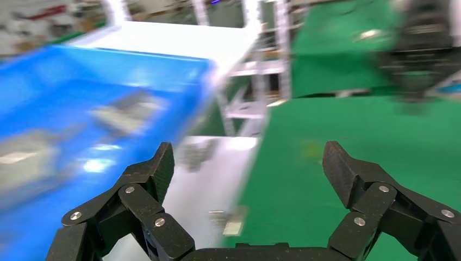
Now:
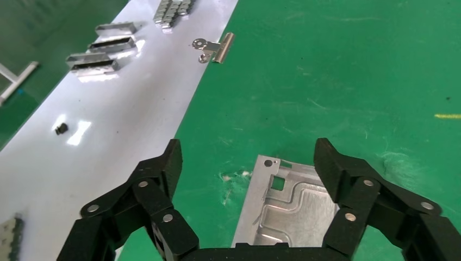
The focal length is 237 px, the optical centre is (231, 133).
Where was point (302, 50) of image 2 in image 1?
[298, 230]
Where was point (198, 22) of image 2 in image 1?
[217, 169]
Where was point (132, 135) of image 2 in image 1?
out of view
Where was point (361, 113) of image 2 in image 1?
out of view
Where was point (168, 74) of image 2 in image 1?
[190, 221]
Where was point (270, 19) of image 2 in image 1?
[273, 194]
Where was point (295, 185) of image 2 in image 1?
out of view
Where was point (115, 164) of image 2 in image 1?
out of view
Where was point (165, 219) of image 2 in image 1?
on the gripper
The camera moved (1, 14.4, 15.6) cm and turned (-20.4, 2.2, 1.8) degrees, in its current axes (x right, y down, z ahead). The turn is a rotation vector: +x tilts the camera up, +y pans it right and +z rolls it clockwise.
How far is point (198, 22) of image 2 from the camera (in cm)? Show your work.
Same point in image 1: (217, 169)
Lens distortion: small
Corrected for the turn = (217, 169) rotated by (20.4, -2.2, -1.8) degrees = (207, 84)
Parallax in y = 84 - 22 = 62 px
Pixels from centre = 84 - 133 = -49 px
Depth = (focal length * move down - pixels from centre * move ahead) / parallax = (237 * 14.4 - (-49) * 15.6) / 62 = (3412.8 - (-764.4)) / 62 = 4177.2 / 62 = 67.4 cm
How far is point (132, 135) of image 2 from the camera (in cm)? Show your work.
Same point in image 1: out of view, so can't triangulate
Depth by eye: about 46.5 cm
